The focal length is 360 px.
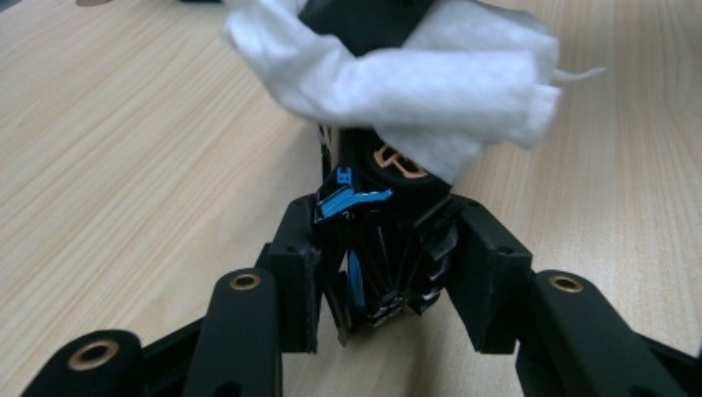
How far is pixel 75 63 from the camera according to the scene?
0.839 ft

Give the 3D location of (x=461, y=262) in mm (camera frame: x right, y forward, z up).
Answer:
(26, 84, -15)

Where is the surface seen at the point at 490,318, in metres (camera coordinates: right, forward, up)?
(0.029, 0.074, -0.025)

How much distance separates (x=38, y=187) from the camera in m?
0.183

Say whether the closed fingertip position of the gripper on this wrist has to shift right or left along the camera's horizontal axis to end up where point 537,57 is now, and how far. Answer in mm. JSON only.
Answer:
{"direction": "right", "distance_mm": 27}

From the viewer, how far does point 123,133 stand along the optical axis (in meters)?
0.202

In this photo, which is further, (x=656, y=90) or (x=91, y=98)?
(x=91, y=98)

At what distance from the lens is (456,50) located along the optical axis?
0.076 meters

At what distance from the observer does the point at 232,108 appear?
0.670ft

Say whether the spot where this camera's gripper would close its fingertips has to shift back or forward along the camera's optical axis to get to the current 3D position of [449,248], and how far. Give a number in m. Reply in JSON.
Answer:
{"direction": "back", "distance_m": 0.032}

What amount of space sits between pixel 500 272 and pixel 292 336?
0.045 m

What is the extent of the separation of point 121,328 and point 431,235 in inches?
4.84

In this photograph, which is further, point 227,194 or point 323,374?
point 227,194

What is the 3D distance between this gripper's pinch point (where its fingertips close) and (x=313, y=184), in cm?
5.9

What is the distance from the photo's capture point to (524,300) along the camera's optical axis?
0.236 ft

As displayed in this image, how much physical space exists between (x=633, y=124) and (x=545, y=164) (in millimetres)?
50

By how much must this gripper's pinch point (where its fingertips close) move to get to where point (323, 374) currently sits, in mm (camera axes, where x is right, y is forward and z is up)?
(-18, 3, -50)

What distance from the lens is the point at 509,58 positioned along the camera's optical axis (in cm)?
7.0

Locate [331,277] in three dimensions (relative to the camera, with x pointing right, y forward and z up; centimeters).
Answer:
(-0.5, 8.6, -1.9)

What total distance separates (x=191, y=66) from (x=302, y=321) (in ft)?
0.711

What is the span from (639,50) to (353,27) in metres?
0.199

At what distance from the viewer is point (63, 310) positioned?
0.140m

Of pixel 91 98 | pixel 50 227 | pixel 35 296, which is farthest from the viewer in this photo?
pixel 91 98

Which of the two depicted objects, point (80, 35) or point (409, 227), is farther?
point (80, 35)

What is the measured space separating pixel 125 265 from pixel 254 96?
11.2 centimetres

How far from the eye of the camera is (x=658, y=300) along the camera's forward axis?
118 millimetres

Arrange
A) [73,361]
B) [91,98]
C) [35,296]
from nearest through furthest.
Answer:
[73,361] < [35,296] < [91,98]
